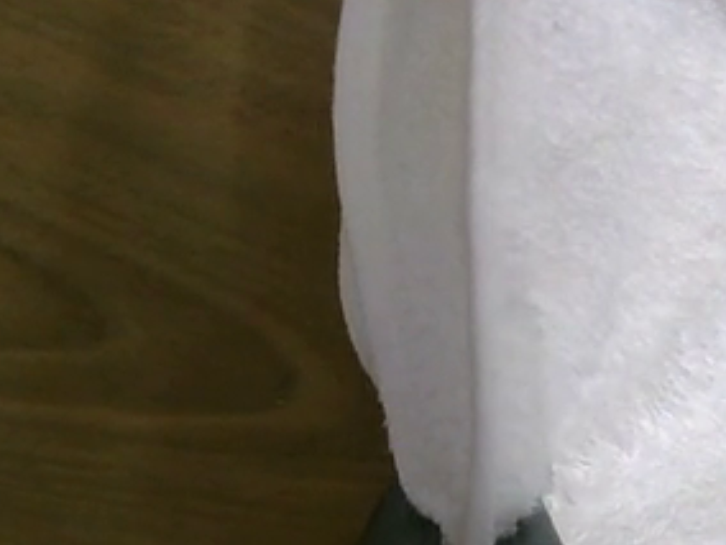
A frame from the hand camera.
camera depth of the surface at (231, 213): 18.0 centimeters
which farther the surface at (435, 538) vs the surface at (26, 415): The surface at (26, 415)
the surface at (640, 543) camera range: 18.1 centimeters
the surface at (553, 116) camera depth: 17.7 centimeters
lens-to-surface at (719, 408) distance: 18.9 centimeters
